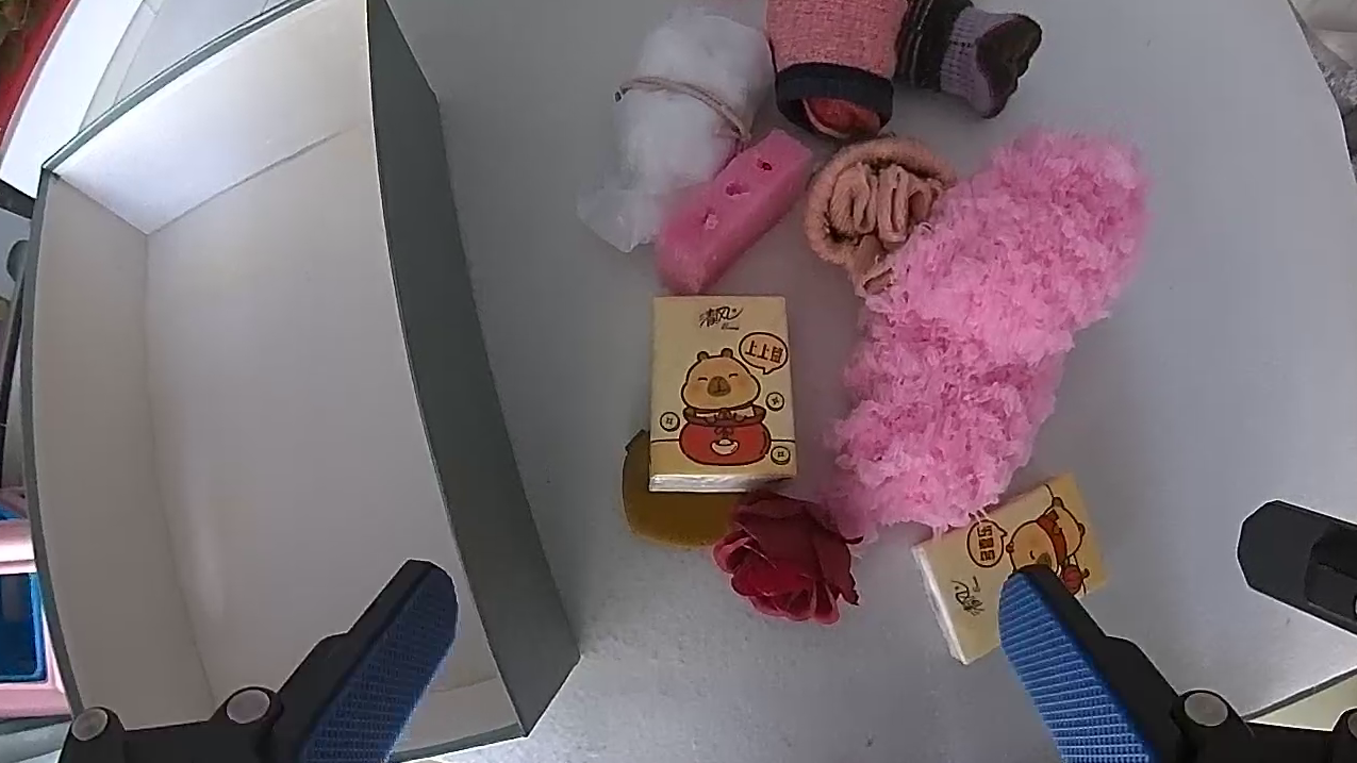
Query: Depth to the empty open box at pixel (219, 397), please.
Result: It's 267 mm away.
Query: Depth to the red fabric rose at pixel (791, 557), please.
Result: It's 234 mm away.
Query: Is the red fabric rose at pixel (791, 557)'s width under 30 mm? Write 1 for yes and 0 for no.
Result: 0
